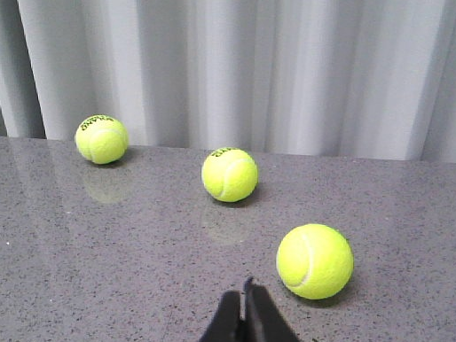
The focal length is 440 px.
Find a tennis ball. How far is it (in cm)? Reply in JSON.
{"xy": [314, 258], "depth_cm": 36.6}
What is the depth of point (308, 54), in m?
0.60
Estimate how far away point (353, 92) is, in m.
0.65
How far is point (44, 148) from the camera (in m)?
0.66
